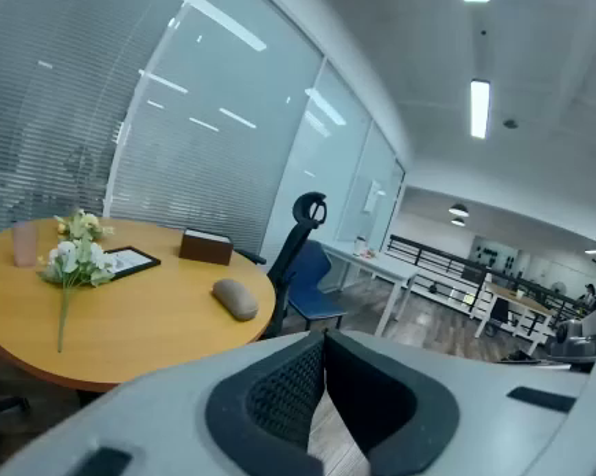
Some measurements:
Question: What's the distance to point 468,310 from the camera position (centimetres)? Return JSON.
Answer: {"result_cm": 310.5}

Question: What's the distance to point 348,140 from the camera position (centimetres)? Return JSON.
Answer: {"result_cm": 203.7}

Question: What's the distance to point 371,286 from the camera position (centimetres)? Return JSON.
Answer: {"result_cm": 356.0}

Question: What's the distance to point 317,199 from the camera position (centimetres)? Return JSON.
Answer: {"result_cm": 101.0}

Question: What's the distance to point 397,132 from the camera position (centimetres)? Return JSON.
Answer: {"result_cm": 279.1}

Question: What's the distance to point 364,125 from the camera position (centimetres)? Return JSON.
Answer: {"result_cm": 216.1}

